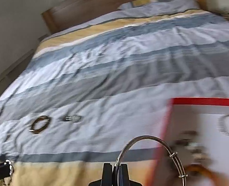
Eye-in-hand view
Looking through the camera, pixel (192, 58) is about 46 centimeters away.
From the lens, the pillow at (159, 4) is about 132 centimeters away.
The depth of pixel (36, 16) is 184 centimeters.
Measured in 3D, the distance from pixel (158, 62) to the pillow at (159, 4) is 113 centimeters.
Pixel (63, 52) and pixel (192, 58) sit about 103 centimeters from each other.
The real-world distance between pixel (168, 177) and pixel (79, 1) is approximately 194 centimeters.
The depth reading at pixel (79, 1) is 165 centimeters.
